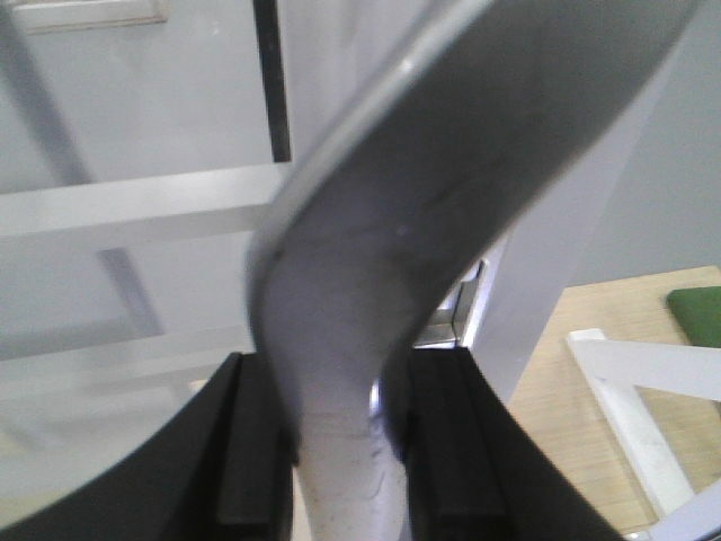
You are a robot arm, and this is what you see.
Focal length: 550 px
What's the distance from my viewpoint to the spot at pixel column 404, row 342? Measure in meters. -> 0.080 meters
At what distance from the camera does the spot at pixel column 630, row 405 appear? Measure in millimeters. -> 1084 millimeters
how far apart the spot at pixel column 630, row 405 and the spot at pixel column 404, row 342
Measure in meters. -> 1.174 meters
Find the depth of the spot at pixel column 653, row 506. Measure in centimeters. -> 98.6 centimeters
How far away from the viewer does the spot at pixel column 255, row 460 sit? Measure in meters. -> 0.082 meters
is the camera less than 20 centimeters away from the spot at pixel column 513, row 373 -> no
